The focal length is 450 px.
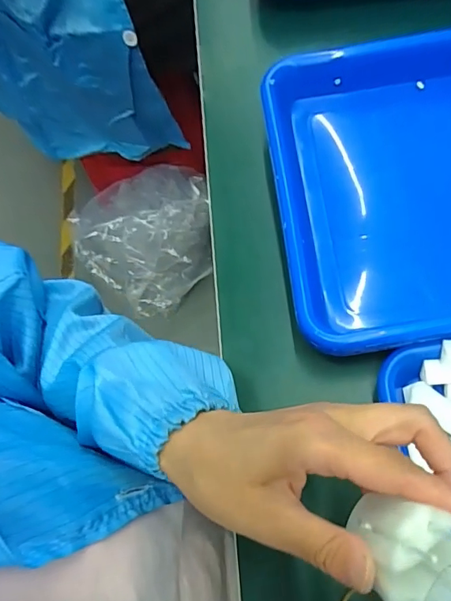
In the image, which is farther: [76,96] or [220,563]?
[76,96]

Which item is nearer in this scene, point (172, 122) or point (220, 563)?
point (220, 563)

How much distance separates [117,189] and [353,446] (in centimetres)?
109.2

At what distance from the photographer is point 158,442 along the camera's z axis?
228 mm

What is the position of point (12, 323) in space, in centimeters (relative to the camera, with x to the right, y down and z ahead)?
(-12.0, 2.3, 30.9)

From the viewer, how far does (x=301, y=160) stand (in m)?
0.387

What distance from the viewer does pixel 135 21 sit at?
837 mm

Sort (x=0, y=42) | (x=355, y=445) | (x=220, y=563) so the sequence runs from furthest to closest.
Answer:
(x=0, y=42) → (x=220, y=563) → (x=355, y=445)

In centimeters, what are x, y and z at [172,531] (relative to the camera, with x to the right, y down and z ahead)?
(-3.2, 15.4, 28.0)

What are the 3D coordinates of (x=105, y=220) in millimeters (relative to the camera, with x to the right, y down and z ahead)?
(-224, -137, 1101)

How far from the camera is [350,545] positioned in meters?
0.163

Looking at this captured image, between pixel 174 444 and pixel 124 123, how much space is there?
3.073 feet

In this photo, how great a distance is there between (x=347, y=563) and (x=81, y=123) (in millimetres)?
1068

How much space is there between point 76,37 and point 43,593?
2.833 ft

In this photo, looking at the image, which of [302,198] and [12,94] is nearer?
[302,198]

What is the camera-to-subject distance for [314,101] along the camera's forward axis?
0.417m

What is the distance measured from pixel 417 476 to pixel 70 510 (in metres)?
0.160

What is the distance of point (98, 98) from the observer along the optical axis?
99.9cm

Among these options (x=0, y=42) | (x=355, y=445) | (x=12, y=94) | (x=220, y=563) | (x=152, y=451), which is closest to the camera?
(x=355, y=445)

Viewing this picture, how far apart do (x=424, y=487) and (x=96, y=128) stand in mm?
1062

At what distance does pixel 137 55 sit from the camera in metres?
0.895

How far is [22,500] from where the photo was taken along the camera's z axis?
0.658ft

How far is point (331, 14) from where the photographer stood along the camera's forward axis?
1.632 feet
